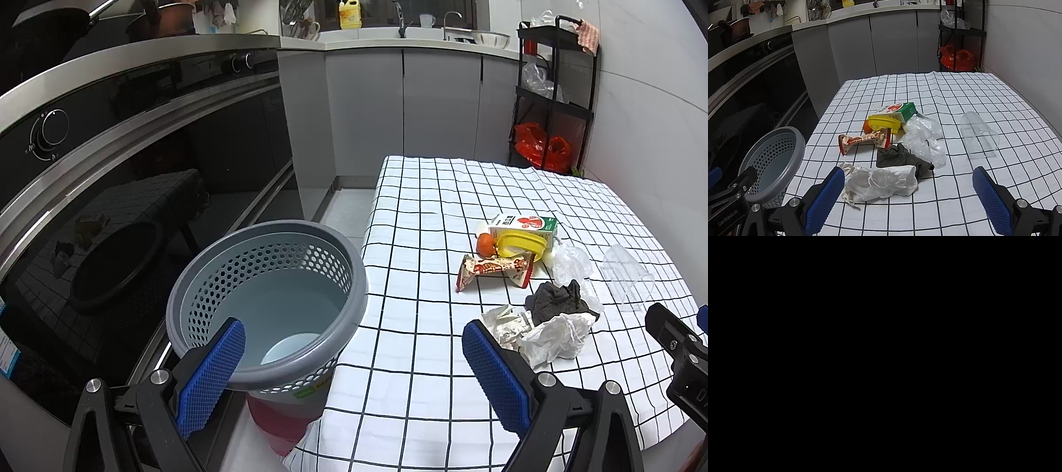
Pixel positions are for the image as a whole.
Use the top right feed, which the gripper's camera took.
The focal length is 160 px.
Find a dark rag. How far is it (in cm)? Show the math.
Pixel: (900, 157)
Edge pixels: (877, 151), (933, 170)
Apparent size = sqrt((933 - 877)^2 + (170 - 151)^2) = 59 px
Actual size ≈ 10.1 cm
Distance from the camera = focal length * actual size / apparent size = 160 * 10.1 / 59 = 27.4 cm
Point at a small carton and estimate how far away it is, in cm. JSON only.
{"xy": [900, 110], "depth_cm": 33.4}
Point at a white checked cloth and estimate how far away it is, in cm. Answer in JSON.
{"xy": [946, 210], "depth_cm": 21.9}
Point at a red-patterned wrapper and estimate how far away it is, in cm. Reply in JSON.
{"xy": [860, 139], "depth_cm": 31.1}
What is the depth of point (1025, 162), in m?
0.270
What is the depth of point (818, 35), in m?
0.840
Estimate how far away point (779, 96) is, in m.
0.543
